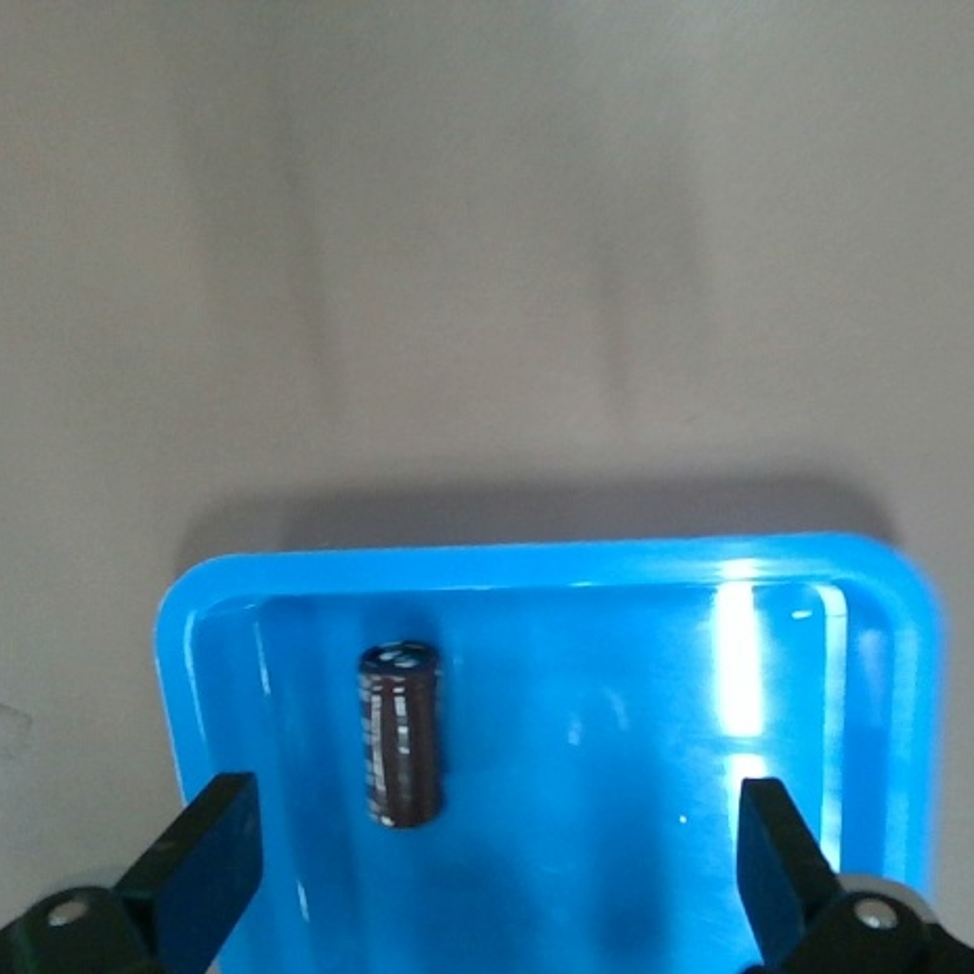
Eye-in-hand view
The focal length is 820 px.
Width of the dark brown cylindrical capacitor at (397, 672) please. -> 2.5cm
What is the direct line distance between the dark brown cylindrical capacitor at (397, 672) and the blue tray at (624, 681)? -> 8.3cm
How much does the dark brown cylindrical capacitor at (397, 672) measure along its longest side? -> 6.6cm
